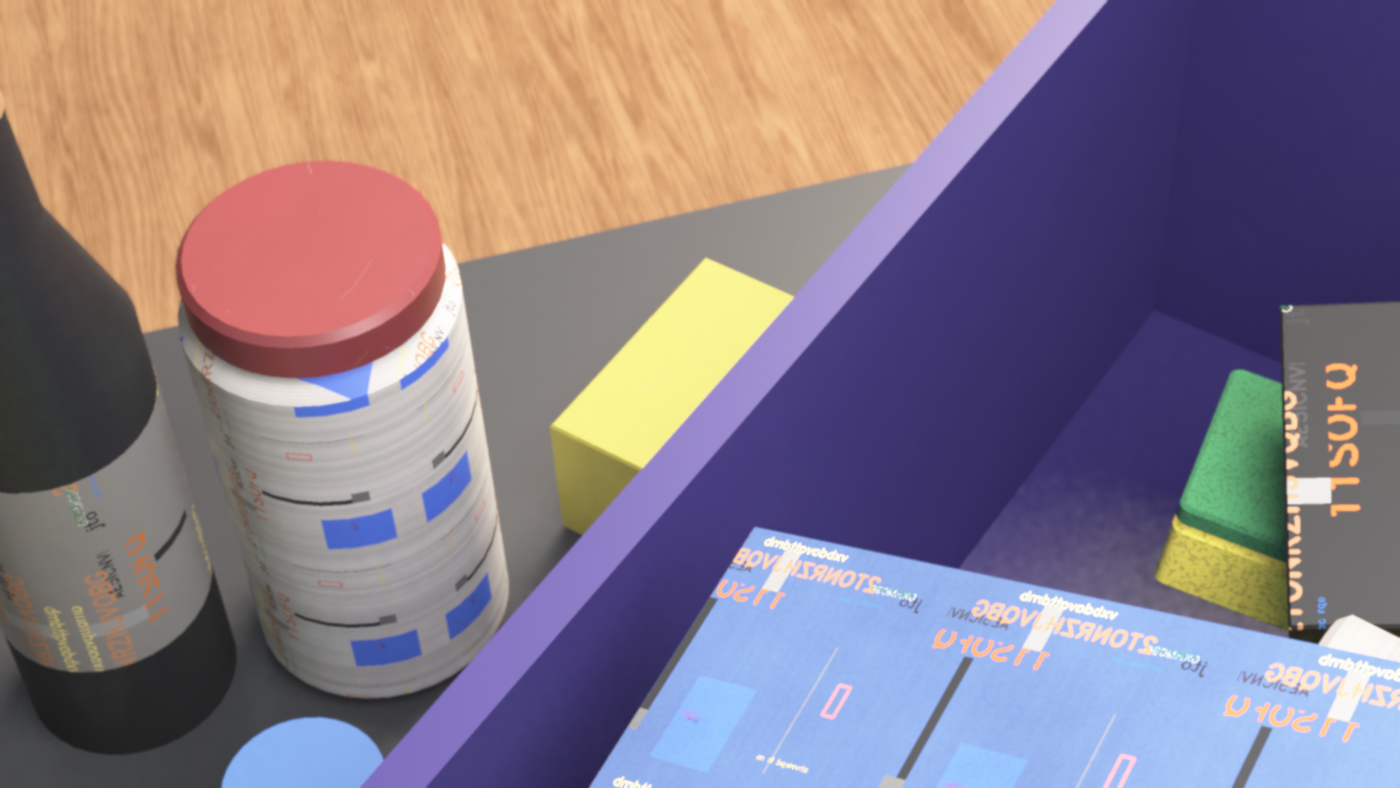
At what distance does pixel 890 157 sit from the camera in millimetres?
1752

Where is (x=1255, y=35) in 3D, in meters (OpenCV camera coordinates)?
(0.157, -0.101, 0.711)

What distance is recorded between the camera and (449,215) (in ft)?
5.683

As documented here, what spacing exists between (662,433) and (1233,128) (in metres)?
0.190

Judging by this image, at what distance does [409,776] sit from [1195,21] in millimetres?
348

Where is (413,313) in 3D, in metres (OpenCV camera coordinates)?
(-0.071, -0.020, 0.624)

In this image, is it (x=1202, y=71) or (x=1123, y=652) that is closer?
(x=1123, y=652)

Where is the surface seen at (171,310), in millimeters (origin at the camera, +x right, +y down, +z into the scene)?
(-353, -56, 1682)

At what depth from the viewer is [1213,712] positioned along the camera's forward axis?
44.4cm

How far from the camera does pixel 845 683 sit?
0.483 meters

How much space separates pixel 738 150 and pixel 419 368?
114.8cm

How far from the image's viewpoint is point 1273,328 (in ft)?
2.568

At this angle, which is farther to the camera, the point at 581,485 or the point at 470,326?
the point at 470,326

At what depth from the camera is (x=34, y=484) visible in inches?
24.65

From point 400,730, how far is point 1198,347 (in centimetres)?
27.9

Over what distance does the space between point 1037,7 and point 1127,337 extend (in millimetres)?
1099

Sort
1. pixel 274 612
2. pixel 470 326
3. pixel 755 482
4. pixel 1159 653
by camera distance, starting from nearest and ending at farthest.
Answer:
pixel 1159 653 < pixel 755 482 < pixel 274 612 < pixel 470 326

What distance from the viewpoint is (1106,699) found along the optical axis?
45.6 cm

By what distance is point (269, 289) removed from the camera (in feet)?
2.046

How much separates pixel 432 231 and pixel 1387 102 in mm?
269

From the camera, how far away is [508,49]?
6.065ft

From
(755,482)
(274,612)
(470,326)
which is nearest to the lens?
(755,482)
